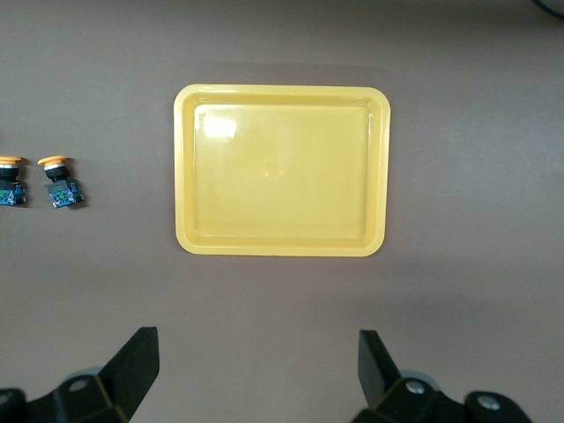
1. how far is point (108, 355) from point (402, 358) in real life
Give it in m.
That's roughly 0.515 m.
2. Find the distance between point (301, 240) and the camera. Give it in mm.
Close to 573 mm.
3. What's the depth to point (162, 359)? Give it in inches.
Depth: 23.4 in.
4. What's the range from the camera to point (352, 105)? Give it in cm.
I'd say 54.7 cm.
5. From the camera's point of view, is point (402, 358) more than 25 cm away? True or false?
True
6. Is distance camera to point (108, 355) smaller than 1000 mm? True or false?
True
